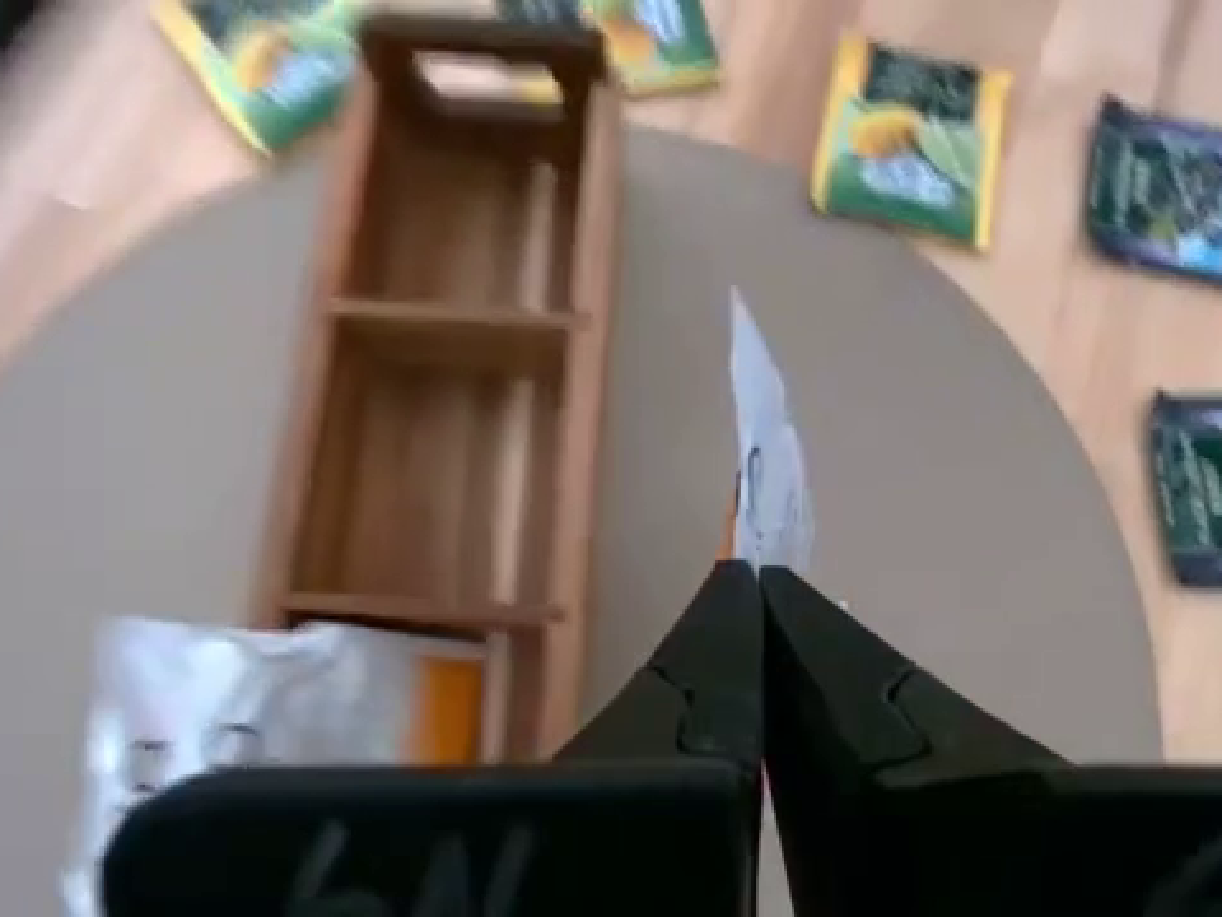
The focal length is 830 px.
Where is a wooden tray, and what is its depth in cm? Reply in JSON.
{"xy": [434, 520], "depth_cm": 24.3}
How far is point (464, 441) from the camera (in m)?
0.250
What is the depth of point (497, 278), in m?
0.266
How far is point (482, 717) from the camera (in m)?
0.197
